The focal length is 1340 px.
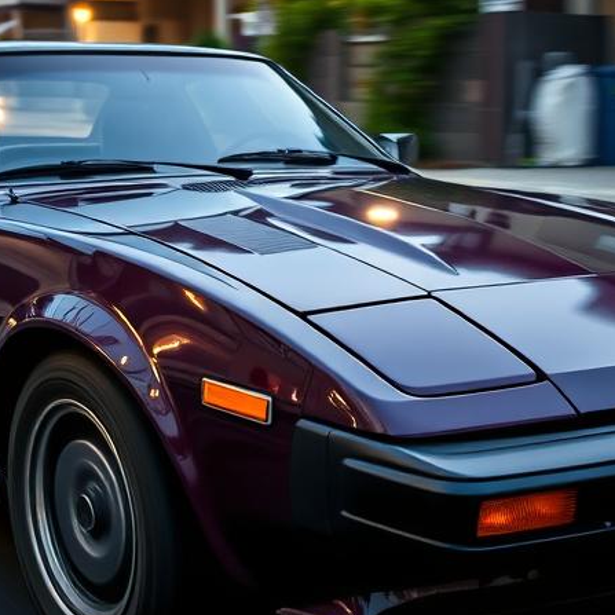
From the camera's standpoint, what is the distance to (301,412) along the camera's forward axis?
7.09 ft

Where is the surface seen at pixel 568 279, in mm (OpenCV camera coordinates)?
(511, -55, 2633)

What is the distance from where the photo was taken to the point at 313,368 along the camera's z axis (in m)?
2.17

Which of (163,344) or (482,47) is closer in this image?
(163,344)

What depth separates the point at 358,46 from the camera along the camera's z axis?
54.0 feet

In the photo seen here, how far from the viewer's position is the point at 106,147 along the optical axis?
3605 millimetres

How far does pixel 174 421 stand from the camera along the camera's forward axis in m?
2.38

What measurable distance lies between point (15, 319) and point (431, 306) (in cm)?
92

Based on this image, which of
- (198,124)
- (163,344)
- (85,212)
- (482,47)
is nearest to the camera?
(163,344)

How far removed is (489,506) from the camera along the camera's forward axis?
205 centimetres

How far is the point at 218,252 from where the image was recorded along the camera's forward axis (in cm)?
265

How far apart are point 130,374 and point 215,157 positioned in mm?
1320

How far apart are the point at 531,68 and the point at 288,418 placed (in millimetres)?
13627

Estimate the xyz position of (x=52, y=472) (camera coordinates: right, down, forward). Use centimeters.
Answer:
(-54, 35, 284)

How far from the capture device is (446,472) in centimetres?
204

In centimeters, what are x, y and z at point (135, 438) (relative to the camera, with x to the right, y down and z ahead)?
(-32, 24, 246)

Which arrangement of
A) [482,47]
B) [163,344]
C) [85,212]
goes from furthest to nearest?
[482,47] > [85,212] > [163,344]

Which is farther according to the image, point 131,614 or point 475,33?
point 475,33

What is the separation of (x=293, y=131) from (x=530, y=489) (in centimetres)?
210

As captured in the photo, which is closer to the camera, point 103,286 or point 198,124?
point 103,286

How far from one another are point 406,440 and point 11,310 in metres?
1.11

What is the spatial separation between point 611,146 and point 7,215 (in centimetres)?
1302

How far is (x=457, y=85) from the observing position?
51.0 feet
